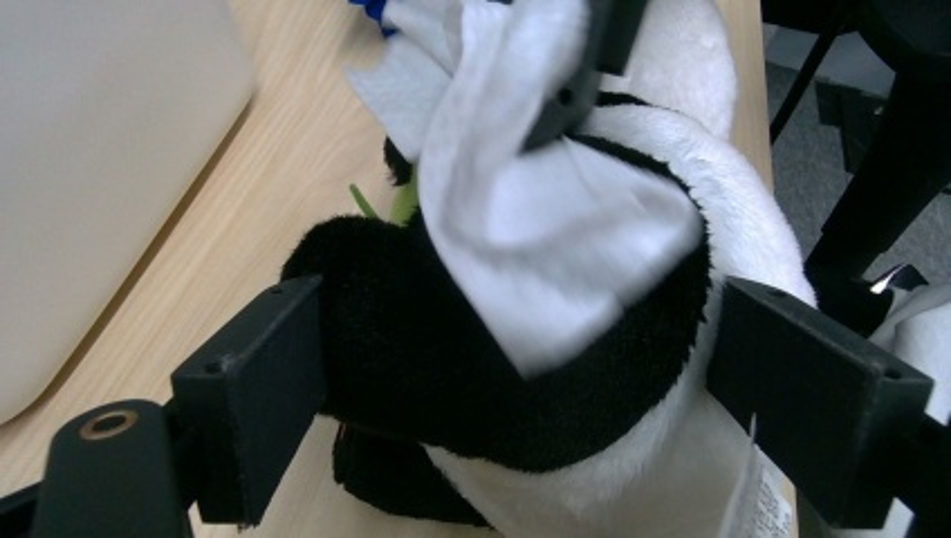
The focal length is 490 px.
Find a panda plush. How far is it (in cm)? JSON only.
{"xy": [519, 305], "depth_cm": 10.2}
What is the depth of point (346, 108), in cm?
30.8
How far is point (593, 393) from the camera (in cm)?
10.1
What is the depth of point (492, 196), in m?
0.102
